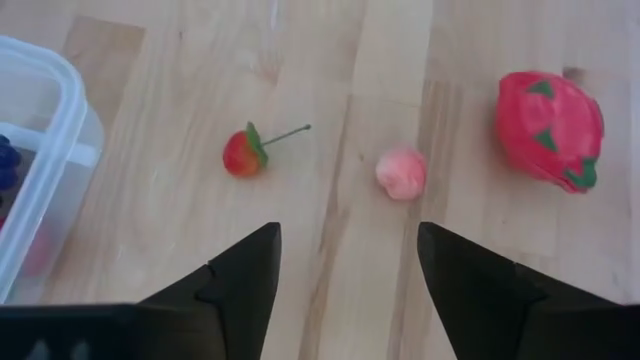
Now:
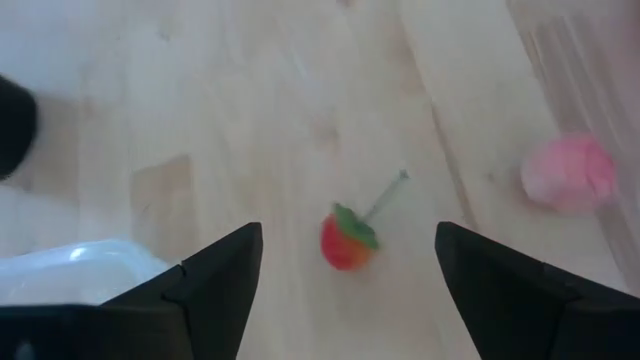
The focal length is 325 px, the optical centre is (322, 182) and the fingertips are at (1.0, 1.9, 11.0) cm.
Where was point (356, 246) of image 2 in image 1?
[250, 159]
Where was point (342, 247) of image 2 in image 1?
[240, 155]
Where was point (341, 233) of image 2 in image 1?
[244, 144]
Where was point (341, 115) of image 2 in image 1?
[285, 67]
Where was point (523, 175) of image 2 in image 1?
[379, 162]
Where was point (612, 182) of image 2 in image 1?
[420, 186]
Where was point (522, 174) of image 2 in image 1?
[379, 161]
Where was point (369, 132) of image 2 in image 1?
[299, 88]
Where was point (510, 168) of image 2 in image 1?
[375, 156]
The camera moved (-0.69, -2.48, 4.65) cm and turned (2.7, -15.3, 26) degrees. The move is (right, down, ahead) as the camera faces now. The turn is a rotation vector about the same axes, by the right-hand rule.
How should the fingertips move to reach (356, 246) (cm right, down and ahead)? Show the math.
Same point in image 1: (250, 159)
Lens distortion: small
Corrected for the turn = (250, 159) rotated by (-2.7, 15.3, -26) degrees = (336, 188)
Shift in y = 188 - 246 = -58 px
Pixels from centre = 188 - 182 = 6 px
Depth = (focal length · move down - pixels from centre · move ahead) / shift = (325 · (-2.48) - 6 · 4.65) / (-58) = (-806 - 27.9) / (-58) = -833.9 / (-58) = 14.4 cm
Right of the camera = (x - centre x) · depth / focal length = (356 - 322) · 14.4 / 325 = 1.5 cm
Down from the camera = (y - centre y) · depth / focal length = (246 - 182) · 14.4 / 325 = 2.8 cm
Offset = (right, down, depth) - fingertips = (1.5, 2.8, 14.4) - (1.0, 1.9, 11.0) = (0.5, 0.9, 3.4) cm
Would closing now pinch that exact spot? no
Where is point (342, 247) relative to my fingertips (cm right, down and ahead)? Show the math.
Same point in image 1: (240, 155)
Lens distortion: small
Corrected for the turn = (240, 155) rotated by (-2.7, 15.3, -26) degrees = (326, 189)
Shift in y = 189 - 247 = -58 px
Pixels from centre = 189 - 182 = 7 px
Depth = (focal length · move down - pixels from centre · move ahead) / shift = (325 · (-2.48) - 7 · 4.65) / (-58) = (-806 - 32.55) / (-58) = -838.55 / (-58) = 14.5 cm
Right of the camera = (x - centre x) · depth / focal length = (342 - 322) · 14.5 / 325 = 0.9 cm
Down from the camera = (y - centre y) · depth / focal length = (247 - 182) · 14.5 / 325 = 2.9 cm
Offset = (right, down, depth) - fingertips = (0.9, 2.9, 14.5) - (1.0, 1.9, 11.0) = (-0.1, 1.0, 3.5) cm
Would closing now pinch that exact spot? no
